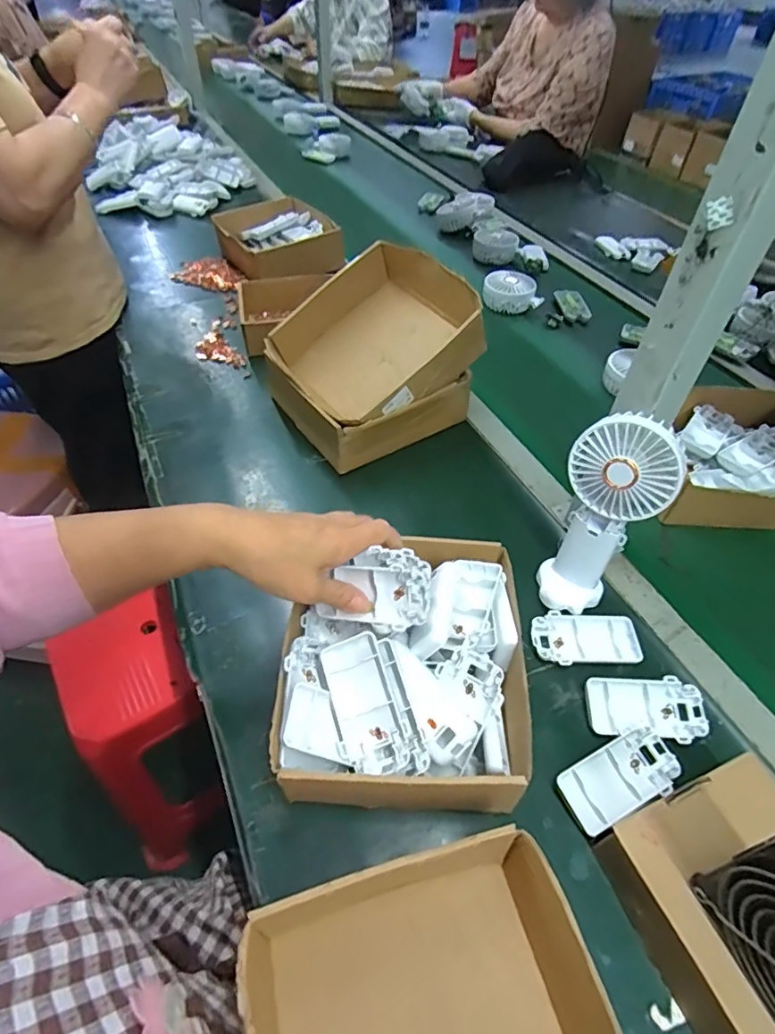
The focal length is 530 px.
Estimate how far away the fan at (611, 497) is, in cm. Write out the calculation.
Edges: (670, 428), (539, 597)
Actual size ≈ 18.9 cm
Size in pixels = √((670 - 539)² + (597 - 428)²) = 214 px
Depth = focal length · actual size / size in pixels = 530 · 18.9 / 214 = 46.8 cm
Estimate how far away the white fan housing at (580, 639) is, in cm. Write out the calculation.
Edges: (531, 639), (638, 639)
Actual size ≈ 10.0 cm
Size in pixels = 638 - 531 = 107 px
Depth = focal length · actual size / size in pixels = 530 · 10.0 / 107 = 49.5 cm
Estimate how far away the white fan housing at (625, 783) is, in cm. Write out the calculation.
Edges: (570, 810), (671, 751)
Actual size ≈ 9.1 cm
Size in pixels = √((671 - 570)² + (810 - 751)²) = 117 px
Depth = focal length · actual size / size in pixels = 530 · 9.1 / 117 = 41.2 cm
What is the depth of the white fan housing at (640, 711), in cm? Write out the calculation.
Edges: (586, 711), (705, 712)
Actual size ≈ 10.1 cm
Size in pixels = √((705 - 586)² + (712 - 711)²) = 119 px
Depth = focal length · actual size / size in pixels = 530 · 10.1 / 119 = 45.0 cm
